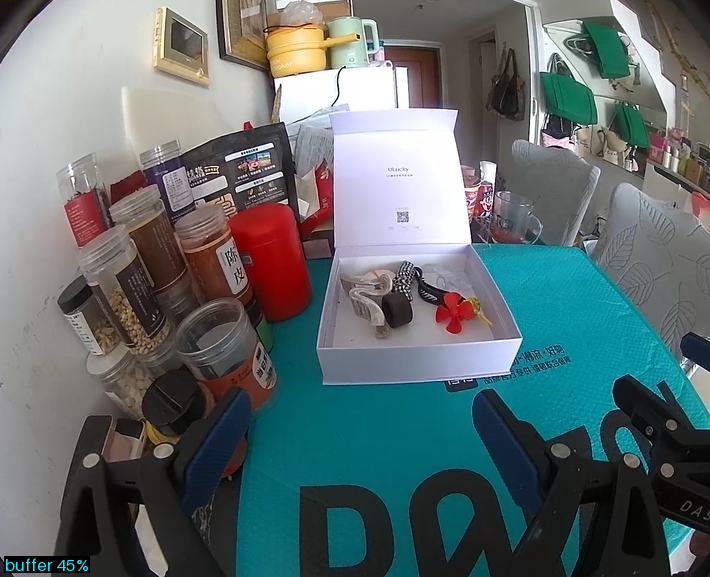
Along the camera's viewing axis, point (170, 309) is 10.6 in out.
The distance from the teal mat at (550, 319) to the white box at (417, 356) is 9.5 in.
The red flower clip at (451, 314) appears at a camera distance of 14.1 in.
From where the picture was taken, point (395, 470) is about 8.8 in away.
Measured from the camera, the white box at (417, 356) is 11.1 in away.
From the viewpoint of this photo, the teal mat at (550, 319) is 14.2 in away.
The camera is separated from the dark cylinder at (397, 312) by 14.1 in.
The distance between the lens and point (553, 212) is 29.5 in.
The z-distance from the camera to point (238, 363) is 9.7 in.
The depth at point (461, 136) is 117.2 in.
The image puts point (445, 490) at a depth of 7.9 in.
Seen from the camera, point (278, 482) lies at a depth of 8.7 in.
